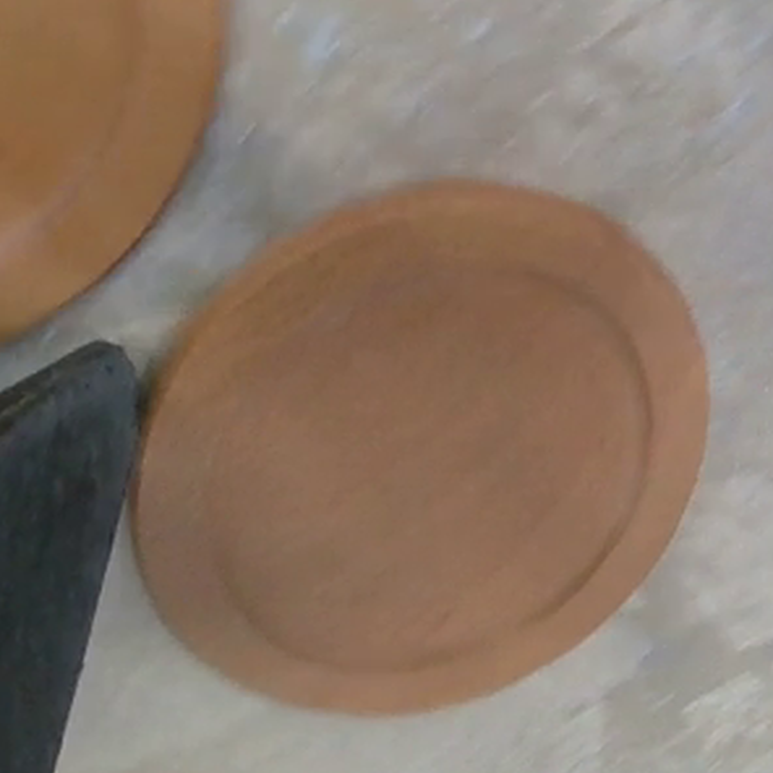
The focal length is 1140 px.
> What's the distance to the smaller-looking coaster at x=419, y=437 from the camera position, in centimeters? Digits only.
16.8
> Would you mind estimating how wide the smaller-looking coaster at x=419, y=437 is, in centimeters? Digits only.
9.1
